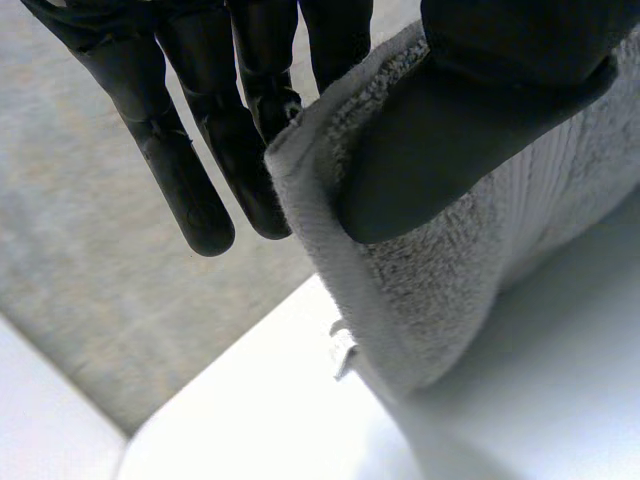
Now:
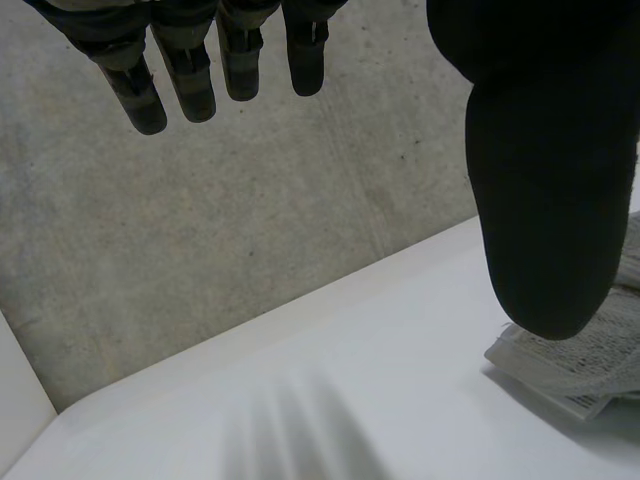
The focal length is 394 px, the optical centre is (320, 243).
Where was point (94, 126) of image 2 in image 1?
[82, 174]
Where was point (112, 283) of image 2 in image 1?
[141, 311]
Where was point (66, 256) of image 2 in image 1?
[93, 299]
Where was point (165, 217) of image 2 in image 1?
[171, 238]
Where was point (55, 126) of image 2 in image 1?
[46, 184]
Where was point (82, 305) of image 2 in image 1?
[120, 339]
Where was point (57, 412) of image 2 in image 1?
[128, 439]
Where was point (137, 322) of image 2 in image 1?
[174, 339]
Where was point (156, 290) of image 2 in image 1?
[183, 306]
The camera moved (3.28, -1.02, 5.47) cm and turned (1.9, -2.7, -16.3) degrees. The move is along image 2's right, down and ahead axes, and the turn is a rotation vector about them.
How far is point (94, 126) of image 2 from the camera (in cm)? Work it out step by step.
Match in image 1: (82, 174)
Lens distortion: small
Corrected for the turn = (82, 174) rotated by (-1.9, 2.7, 16.3) degrees = (134, 130)
Shift in x = 134 - 94 = 40 px
Pixels from centre = 134 - 320 = -186 px
Depth = (focal length × move right - pixels from centre × move ahead) / shift = (394 × 3.28 - (-186) × 5.47) / 40 = (1292.32 - (-1017.42)) / 40 = 2309.74 / 40 = 57.7 cm
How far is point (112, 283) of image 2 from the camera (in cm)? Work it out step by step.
Match in image 1: (141, 311)
Lens distortion: small
Corrected for the turn = (141, 311) rotated by (-1.9, 2.7, 16.3) degrees = (149, 273)
Shift in x = 149 - 112 = 37 px
Pixels from centre = 149 - 320 = -171 px
Depth = (focal length × move right - pixels from centre × move ahead) / shift = (394 × 3.28 - (-171) × 5.47) / 37 = (1292.32 - (-935.37)) / 37 = 2227.69 / 37 = 60.2 cm
